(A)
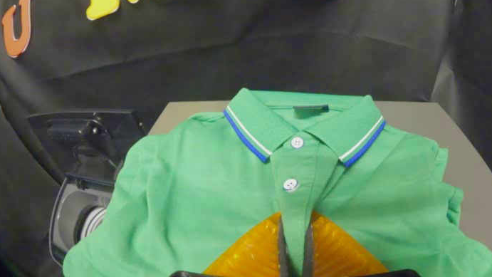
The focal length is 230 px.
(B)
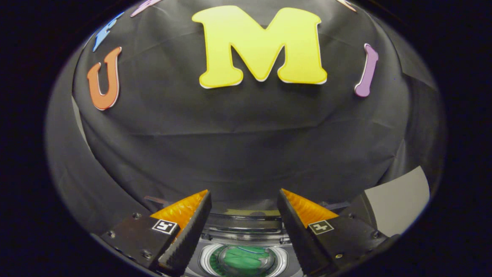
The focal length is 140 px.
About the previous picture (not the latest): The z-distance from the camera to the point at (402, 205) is 11.8 centimetres.
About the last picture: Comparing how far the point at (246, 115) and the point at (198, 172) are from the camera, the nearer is the point at (246, 115).
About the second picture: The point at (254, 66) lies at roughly 31.3 centimetres from the camera.
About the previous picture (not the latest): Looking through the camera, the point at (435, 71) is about 42.9 centimetres away.
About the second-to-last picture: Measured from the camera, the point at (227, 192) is 15.6 centimetres away.
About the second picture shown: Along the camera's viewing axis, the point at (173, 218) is 7.9 centimetres out.
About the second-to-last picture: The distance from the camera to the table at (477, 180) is 11.5 centimetres.
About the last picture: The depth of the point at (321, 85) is 35.4 centimetres.
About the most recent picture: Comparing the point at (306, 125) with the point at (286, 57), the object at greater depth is the point at (306, 125).
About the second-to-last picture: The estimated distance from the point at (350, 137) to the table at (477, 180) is 13.0 centimetres.
